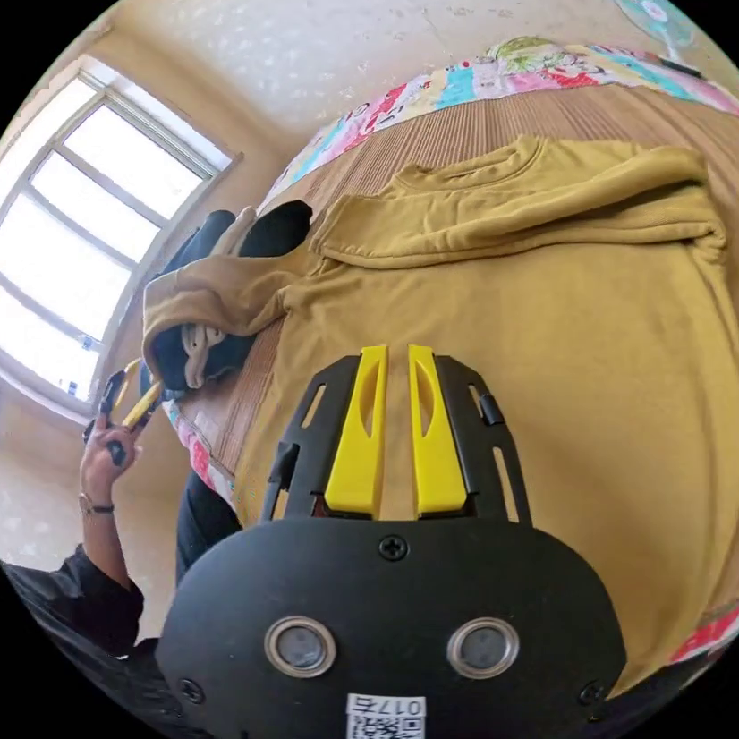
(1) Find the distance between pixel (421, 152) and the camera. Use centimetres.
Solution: ~40.4 centimetres
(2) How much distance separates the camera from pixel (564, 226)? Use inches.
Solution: ~6.9 inches
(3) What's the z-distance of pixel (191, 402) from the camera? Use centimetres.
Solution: ~58.3 centimetres
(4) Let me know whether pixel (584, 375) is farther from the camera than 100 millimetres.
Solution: yes
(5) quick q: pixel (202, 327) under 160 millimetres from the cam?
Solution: no
